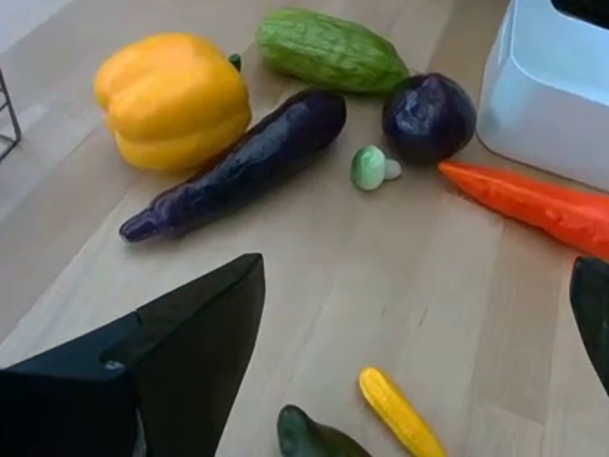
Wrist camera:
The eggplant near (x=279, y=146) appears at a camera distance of 29.4 cm.
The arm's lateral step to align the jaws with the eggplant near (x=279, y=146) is 6.1 cm left.
